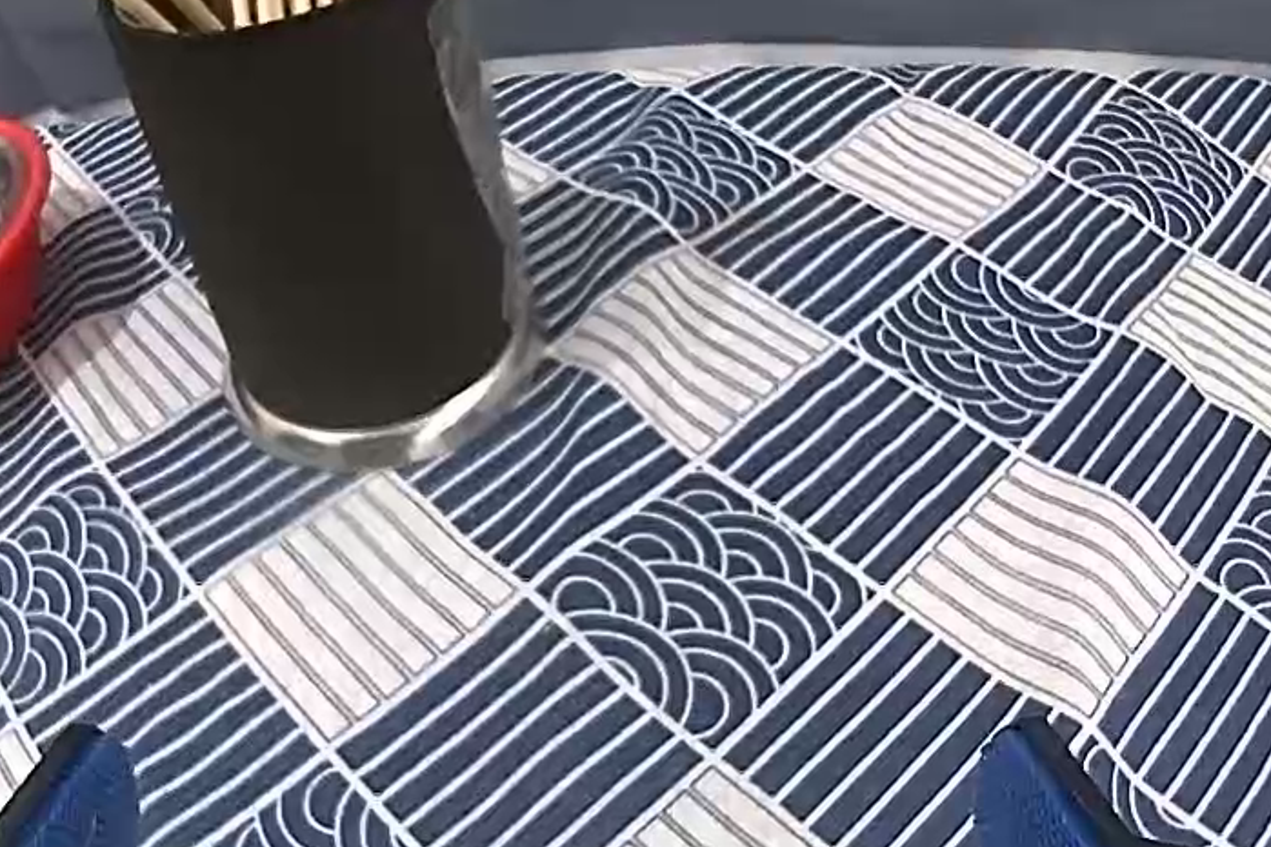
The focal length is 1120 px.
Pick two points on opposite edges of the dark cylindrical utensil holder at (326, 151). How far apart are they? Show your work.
Physical span ≈ 9.7 cm
Edges: (183, 235), (493, 129)
Apparent span = √((493 - 183)² + (235 - 129)²) = 328 px
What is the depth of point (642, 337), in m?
0.39
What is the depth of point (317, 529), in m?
0.35
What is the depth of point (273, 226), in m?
0.30
